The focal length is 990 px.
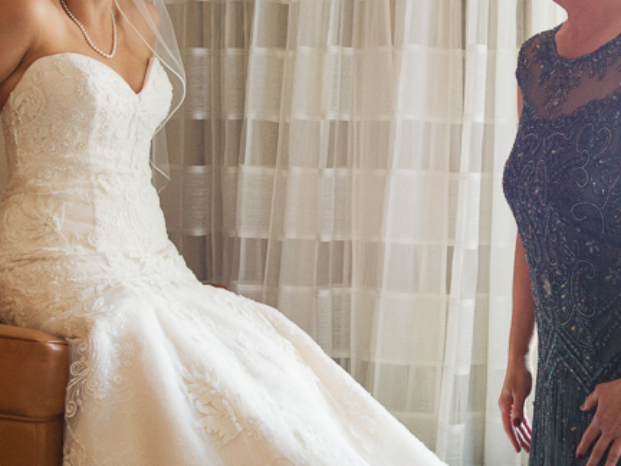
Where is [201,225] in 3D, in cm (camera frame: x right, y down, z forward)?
(-33, -2, 305)

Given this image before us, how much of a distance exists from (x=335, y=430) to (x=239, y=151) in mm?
1221

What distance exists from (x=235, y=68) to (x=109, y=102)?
797mm

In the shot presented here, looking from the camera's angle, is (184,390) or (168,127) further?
(168,127)

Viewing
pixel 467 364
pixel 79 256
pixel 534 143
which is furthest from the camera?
pixel 467 364

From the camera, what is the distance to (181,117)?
120 inches

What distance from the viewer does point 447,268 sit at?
282 centimetres

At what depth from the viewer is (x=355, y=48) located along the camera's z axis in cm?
285

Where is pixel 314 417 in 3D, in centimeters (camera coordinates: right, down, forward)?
(1, 37, 201)

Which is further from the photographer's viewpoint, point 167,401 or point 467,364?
point 467,364

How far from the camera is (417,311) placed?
9.20 ft

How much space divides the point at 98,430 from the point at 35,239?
1.66 feet

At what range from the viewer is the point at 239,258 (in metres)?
2.98

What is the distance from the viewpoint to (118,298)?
6.70 ft

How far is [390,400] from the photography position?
2.85m

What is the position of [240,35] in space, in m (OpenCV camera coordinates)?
(-0.21, -0.60, 3.02)

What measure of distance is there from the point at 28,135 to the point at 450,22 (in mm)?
1196

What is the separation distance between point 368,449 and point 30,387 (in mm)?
686

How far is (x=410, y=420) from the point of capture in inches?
112

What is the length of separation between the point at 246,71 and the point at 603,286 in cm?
159

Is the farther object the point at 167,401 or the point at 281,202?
the point at 281,202

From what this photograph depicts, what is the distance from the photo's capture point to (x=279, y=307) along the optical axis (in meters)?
2.93

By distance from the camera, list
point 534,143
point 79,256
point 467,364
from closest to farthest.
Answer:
point 534,143 → point 79,256 → point 467,364
